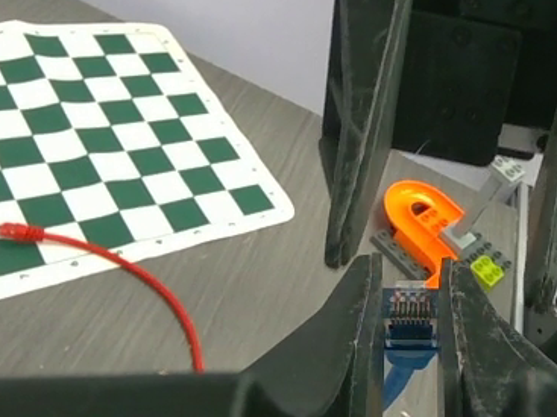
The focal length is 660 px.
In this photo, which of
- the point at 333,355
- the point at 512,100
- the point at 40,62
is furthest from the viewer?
the point at 40,62

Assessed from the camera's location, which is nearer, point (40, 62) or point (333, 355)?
point (333, 355)

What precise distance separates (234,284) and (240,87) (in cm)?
29.7

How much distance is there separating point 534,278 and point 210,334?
459mm

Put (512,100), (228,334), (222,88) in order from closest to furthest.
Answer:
(512,100)
(228,334)
(222,88)

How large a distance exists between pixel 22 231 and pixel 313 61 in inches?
15.92

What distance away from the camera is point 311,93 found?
85.9 centimetres

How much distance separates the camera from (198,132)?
2.453 ft

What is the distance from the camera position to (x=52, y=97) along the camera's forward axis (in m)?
0.72

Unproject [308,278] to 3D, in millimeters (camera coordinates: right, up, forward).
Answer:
(33, -68, 653)

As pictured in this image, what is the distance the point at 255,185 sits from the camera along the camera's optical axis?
71.7 centimetres

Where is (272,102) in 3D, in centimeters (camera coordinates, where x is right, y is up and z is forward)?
(-0.4, 13.1, 82.5)

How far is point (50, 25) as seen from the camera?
798 mm

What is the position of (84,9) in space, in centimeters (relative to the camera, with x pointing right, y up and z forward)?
(-22.7, 24.0, 84.4)

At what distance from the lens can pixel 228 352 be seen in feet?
1.89

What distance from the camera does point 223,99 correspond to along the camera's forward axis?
2.635 feet

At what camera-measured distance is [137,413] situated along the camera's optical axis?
0.04 metres

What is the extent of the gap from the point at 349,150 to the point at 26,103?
23.89 inches

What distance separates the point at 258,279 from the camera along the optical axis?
0.64 meters

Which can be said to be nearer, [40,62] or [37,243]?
[37,243]

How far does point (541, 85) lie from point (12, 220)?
51.0cm

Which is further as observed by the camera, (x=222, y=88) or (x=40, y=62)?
(x=222, y=88)

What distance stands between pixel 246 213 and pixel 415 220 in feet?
0.59
